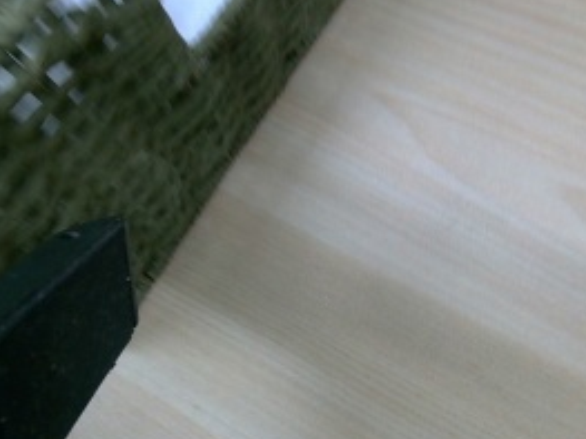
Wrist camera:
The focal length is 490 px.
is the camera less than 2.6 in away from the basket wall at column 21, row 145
No.
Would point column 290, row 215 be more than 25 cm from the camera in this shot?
No.
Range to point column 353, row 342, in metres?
0.182
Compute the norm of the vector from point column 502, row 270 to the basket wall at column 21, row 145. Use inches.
6.4
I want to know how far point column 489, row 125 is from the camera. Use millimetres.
199
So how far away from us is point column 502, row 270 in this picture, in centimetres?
18.2
